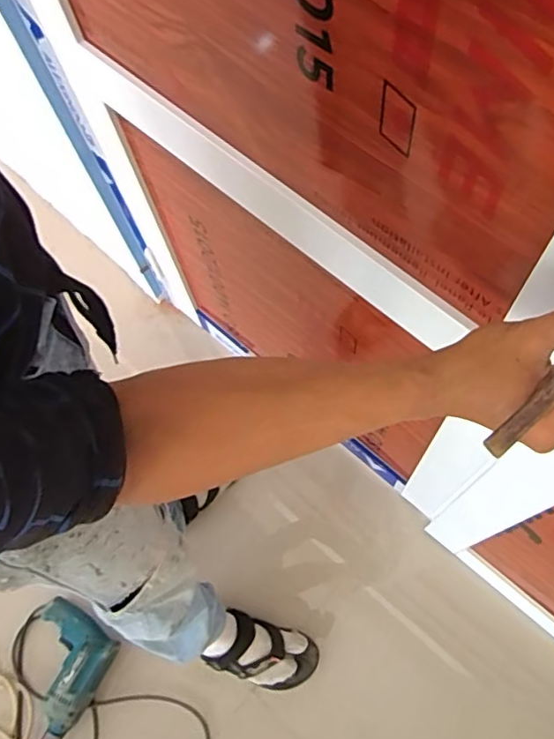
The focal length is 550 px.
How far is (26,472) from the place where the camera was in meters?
0.292

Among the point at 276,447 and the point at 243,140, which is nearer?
the point at 276,447

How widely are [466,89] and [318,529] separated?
2.267m

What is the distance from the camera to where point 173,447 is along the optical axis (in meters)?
0.361

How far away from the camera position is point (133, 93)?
863 millimetres

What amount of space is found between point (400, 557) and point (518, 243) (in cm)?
157.2

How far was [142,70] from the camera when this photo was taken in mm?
685

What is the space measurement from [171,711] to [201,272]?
0.840 meters

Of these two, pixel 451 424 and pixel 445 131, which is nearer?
pixel 445 131

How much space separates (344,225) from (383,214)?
0.073 m

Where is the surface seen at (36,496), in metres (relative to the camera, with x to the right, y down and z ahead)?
(-0.116, 0.064, 0.299)

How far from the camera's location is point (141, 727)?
1.077 meters

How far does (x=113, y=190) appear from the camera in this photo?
3.520 ft

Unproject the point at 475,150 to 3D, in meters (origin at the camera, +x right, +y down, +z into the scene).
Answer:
(0.147, -0.160, 0.383)

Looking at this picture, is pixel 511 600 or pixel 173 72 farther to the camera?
pixel 511 600

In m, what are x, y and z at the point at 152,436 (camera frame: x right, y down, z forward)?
(-0.074, 0.042, 0.365)

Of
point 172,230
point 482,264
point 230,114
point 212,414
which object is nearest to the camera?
point 212,414

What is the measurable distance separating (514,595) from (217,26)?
107.4 centimetres

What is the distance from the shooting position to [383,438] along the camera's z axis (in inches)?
41.43

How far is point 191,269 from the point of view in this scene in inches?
45.09

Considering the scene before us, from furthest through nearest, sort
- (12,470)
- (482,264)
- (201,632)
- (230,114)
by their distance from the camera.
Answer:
(201,632), (230,114), (482,264), (12,470)

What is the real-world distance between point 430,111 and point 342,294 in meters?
0.356

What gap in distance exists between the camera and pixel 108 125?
37.31 inches
